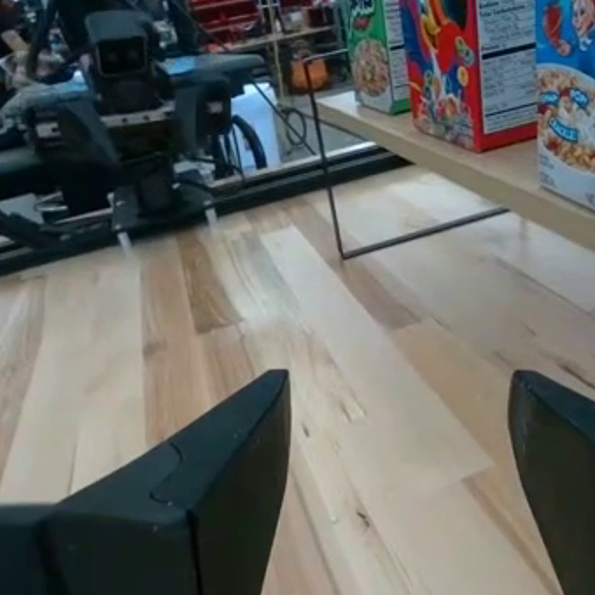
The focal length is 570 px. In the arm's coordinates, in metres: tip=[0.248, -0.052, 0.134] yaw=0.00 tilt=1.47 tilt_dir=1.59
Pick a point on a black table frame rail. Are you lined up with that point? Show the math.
Black table frame rail: pixel (371, 249)
Where the gripper would land, going straight down: below the image
Error right in the image ≈ -0.012 m
Error up in the image ≈ 0.402 m
Image right, in the arm's axes = (cos(yaw), sin(yaw)) = (cos(0.00), sin(0.00)) = (1.000, 0.000)
Image up, in the arm's axes = (-sin(yaw), cos(yaw)) = (0.000, 1.000)
Move = error right · image right + error up · image up = -0.012 · (1.000, 0.000) + 0.402 · (0.000, 1.000) = (-0.012, 0.402) m
Target = tip + move = (0.248, -0.052) + (-0.012, 0.402) = (0.236, 0.350) m
Length of the move = √((-0.012)² + 0.402²) = 0.402 m
Lined up (within 0.02 m)? 0.402 ≥ 0.02, so no
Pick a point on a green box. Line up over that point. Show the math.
Green box: pixel (375, 42)
Where the gripper would land, going straight down: below the image
Error right in the image ≈ 0.015 m
Error up in the image ≈ 0.306 m
Image right, in the arm's axes = (cos(yaw), sin(yaw)) = (cos(0.00), sin(0.00)) = (1.000, 0.000)
Image up, in the arm's axes = (-sin(yaw), cos(yaw)) = (0.000, 1.000)
Move = error right · image right + error up · image up = 0.015 · (1.000, 0.000) + 0.306 · (0.000, 1.000) = (0.015, 0.306) m
Target = tip + move = (0.248, -0.052) + (0.015, 0.306) = (0.263, 0.254) m
Length of the move = √(0.015² + 0.306²) = 0.306 m
Lined up to begin with (within 0.02 m)? 0.306 ≥ 0.02, so no
